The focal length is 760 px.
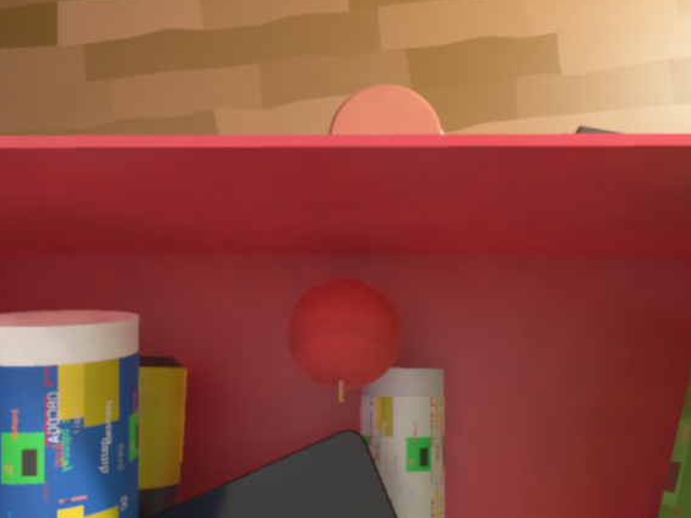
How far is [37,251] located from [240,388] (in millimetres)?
152

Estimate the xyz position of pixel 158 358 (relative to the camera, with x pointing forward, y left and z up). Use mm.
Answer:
(422, 101, -54)

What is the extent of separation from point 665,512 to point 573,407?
94 mm

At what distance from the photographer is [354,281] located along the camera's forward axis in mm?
394

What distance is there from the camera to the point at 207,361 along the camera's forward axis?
0.467m

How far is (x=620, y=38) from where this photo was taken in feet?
1.577

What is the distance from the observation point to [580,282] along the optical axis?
455mm

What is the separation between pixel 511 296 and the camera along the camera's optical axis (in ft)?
1.500

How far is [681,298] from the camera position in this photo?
0.448 meters

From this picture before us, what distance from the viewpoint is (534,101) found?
479mm

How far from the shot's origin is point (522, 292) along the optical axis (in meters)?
0.457

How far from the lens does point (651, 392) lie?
0.441 m

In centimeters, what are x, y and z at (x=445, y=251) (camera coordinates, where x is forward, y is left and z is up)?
(45.6, -6.0, 0.4)

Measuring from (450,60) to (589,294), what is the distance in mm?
174

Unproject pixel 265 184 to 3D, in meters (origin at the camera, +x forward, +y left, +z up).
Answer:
(0.307, 0.032, 0.030)
